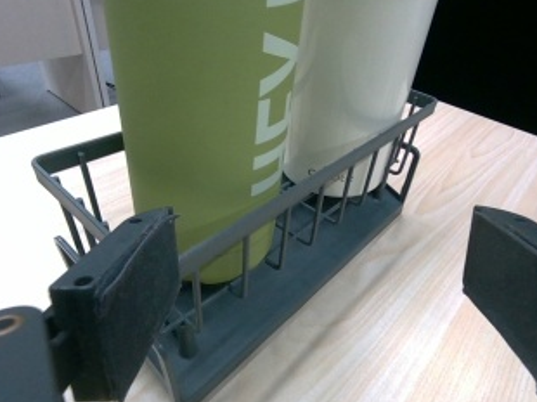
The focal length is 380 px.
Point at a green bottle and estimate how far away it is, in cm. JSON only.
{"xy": [205, 44], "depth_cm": 11.4}
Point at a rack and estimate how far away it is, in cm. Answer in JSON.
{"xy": [224, 316], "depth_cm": 20.6}
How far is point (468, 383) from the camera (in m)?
0.211
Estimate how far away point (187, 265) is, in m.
0.129
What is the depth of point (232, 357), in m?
0.195
